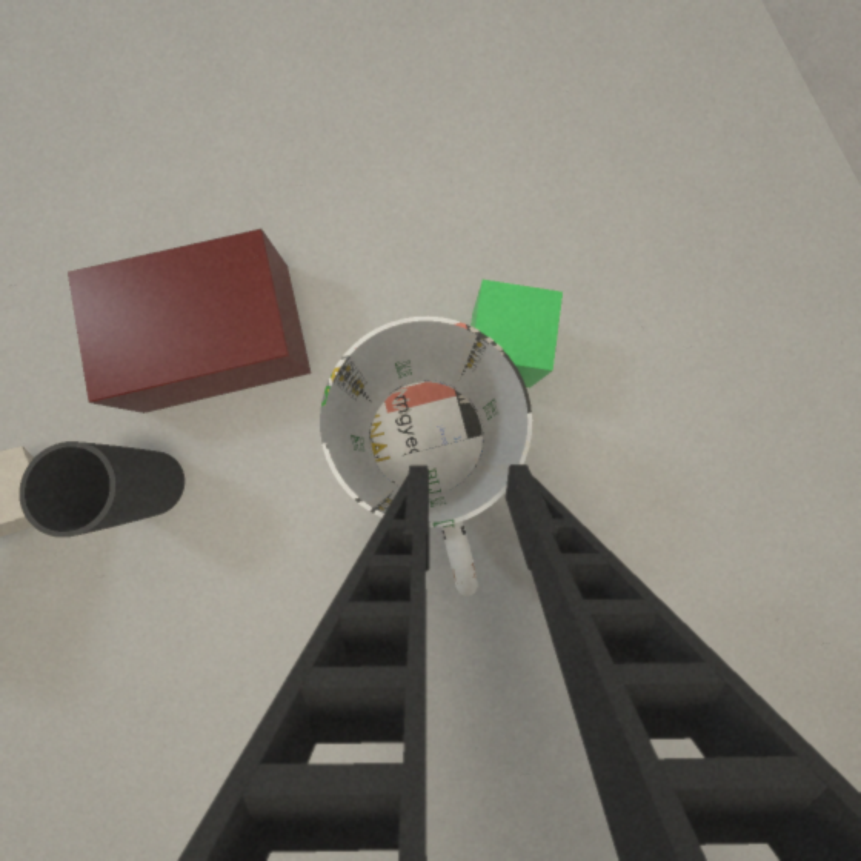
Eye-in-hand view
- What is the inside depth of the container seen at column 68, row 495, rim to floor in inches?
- 2.0 in
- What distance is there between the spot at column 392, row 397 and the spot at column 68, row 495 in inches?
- 7.4 in
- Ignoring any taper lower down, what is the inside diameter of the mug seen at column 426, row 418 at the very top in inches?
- 3.2 in
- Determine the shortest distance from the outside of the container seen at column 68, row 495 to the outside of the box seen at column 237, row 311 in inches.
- 0.9 in
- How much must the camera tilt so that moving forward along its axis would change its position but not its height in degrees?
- 84°
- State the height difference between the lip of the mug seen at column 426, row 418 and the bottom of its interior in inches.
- 3.6 in
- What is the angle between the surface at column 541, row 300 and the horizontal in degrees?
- 0°
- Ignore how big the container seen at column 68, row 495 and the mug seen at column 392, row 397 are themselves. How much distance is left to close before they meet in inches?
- 4.5 in
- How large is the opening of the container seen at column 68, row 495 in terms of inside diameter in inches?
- 1.6 in
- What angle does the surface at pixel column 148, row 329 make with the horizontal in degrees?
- 0°
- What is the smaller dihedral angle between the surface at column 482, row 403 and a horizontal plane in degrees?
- 84°
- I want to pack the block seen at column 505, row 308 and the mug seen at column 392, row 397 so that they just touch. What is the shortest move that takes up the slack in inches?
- 0.2 in
